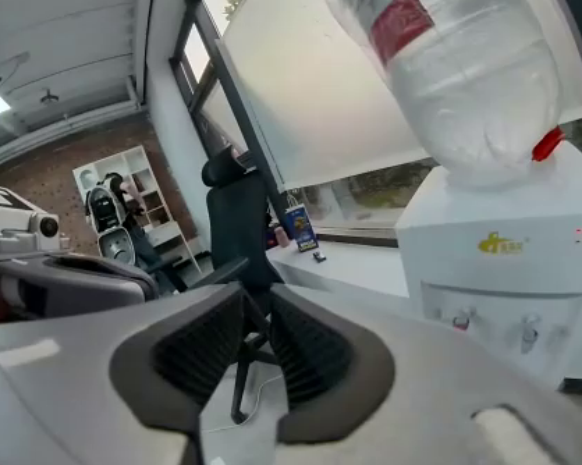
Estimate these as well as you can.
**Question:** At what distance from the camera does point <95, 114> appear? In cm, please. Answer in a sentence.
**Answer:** Point <95, 114> sits 170.0 cm from the camera.

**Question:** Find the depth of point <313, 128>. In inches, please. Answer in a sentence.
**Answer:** The depth of point <313, 128> is 41.4 in.

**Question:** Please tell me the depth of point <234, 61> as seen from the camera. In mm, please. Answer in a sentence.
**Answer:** The estimated depth of point <234, 61> from the camera is 1117 mm.

